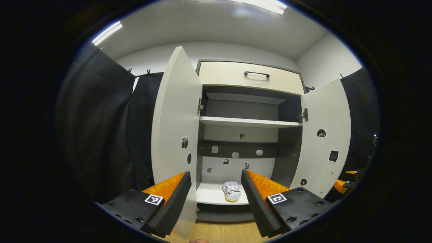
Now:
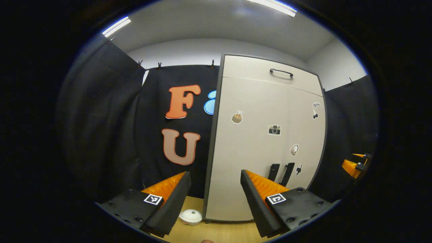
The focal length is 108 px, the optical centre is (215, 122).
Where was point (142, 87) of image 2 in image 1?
[132, 94]
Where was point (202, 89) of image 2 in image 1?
hidden
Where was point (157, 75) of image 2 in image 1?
[147, 82]
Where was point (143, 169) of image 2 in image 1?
[137, 173]
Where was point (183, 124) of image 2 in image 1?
hidden
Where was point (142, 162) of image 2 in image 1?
[136, 166]
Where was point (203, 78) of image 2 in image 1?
hidden
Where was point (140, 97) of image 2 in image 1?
[131, 103]
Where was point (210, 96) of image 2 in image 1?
hidden
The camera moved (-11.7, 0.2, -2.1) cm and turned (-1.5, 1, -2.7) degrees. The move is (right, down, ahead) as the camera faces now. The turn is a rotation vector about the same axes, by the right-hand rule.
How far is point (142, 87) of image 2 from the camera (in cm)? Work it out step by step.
Match in image 1: (132, 94)
Lens distortion: too large to triangulate
Estimated depth ≈ 83.5 cm
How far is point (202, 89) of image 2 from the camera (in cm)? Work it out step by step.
Match in image 1: hidden, so can't triangulate
Estimated depth ≈ 87.8 cm
